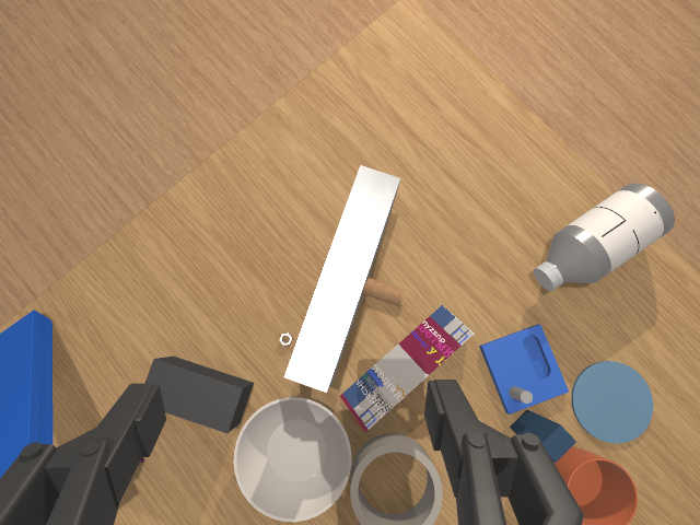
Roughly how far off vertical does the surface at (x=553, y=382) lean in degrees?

89 degrees

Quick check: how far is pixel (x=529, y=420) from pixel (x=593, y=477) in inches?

3.9 in

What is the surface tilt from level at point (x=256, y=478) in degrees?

51 degrees

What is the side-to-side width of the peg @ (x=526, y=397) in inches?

0.5 in

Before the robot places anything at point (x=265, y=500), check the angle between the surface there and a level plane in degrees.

59 degrees

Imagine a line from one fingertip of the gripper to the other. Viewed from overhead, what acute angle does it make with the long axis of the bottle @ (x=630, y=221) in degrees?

33 degrees

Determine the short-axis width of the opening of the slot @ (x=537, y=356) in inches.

0.7 in

